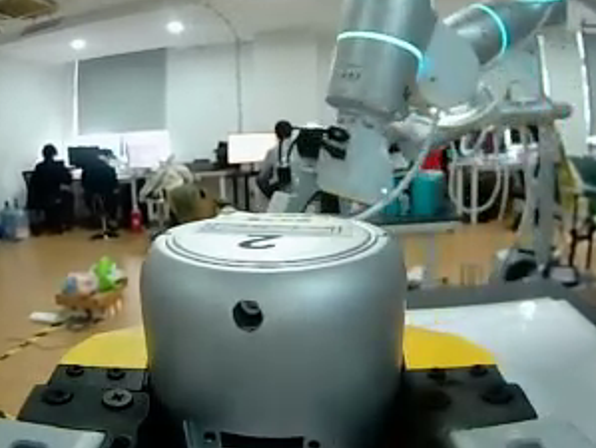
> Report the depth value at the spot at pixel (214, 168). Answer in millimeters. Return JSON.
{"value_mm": 5071}
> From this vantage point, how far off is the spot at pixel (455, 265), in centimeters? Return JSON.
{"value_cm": 321.9}
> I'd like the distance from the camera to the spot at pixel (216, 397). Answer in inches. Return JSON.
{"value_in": 2.7}
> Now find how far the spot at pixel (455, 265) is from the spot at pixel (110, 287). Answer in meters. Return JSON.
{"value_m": 2.551}
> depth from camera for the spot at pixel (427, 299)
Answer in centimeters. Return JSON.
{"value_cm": 78.9}
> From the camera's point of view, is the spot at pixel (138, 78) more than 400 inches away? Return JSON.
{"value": false}
